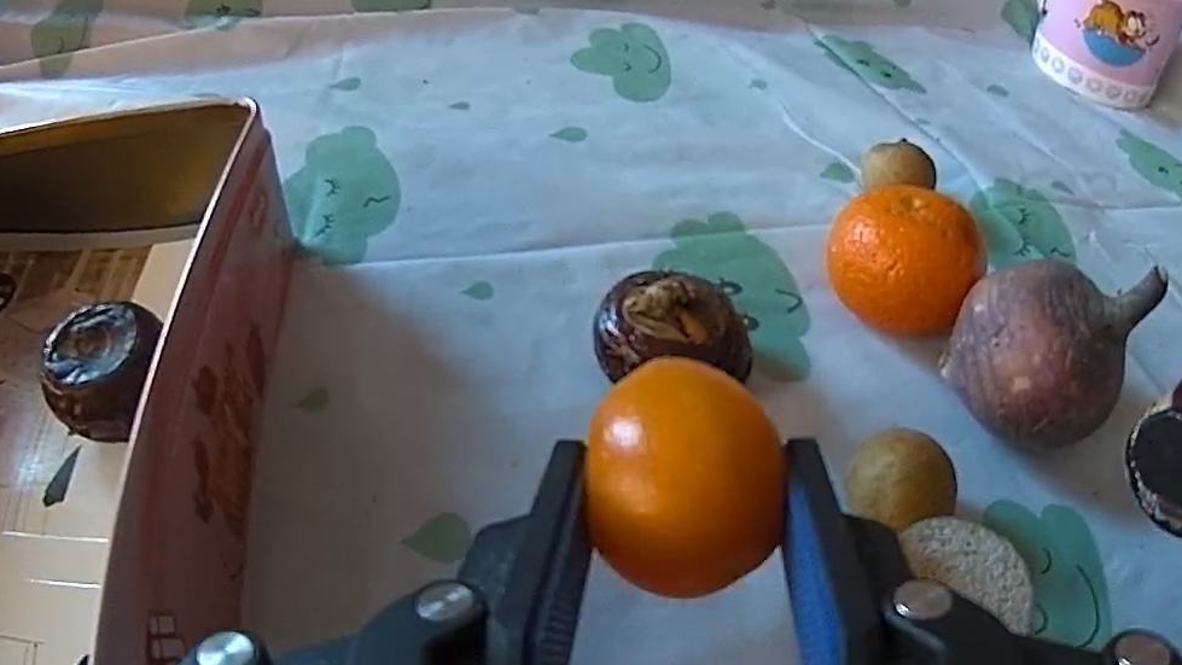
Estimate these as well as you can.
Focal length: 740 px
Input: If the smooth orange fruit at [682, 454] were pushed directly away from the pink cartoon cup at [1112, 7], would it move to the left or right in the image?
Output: left
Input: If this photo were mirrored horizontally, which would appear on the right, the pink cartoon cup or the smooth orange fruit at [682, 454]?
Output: the smooth orange fruit
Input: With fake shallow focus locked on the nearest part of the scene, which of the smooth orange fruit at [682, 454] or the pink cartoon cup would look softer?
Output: the pink cartoon cup
